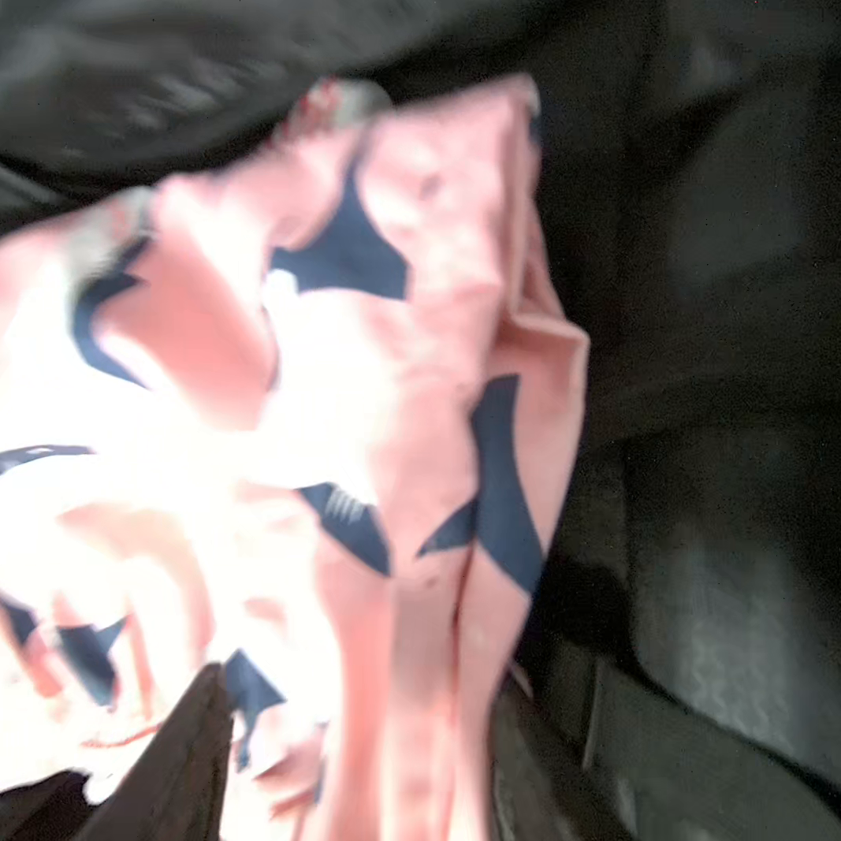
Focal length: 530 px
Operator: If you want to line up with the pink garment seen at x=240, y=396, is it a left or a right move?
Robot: left
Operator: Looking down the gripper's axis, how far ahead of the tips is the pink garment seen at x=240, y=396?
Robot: around 6.8 centimeters
